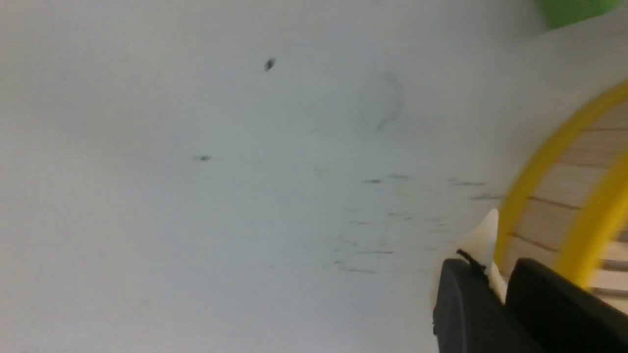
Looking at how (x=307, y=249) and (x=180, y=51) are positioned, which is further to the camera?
(x=307, y=249)

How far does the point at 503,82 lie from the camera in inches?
7.65

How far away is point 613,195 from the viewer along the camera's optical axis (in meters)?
0.164

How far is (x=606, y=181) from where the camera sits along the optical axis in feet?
0.557

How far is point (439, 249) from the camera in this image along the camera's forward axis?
208 mm

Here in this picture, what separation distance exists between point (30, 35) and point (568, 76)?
22.3 centimetres

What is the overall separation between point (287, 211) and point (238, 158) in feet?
0.104

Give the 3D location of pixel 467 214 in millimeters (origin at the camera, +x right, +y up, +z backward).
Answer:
(70, -15, -206)

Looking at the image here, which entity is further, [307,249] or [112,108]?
[307,249]

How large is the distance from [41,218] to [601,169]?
0.228 m

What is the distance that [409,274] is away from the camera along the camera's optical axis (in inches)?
8.24

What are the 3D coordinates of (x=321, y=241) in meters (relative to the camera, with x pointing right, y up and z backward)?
(0.002, -0.027, -0.201)

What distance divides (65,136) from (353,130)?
0.388ft

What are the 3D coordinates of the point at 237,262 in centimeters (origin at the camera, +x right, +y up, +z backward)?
(-3.6, -3.6, -19.9)

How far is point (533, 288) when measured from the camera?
3.96 inches

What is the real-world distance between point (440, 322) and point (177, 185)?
0.123 metres

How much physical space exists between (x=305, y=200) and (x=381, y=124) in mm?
47

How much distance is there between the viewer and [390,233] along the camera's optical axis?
204 mm

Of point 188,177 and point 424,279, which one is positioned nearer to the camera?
point 188,177

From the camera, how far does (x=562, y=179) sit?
190 mm

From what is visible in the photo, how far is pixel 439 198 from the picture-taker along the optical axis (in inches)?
8.00
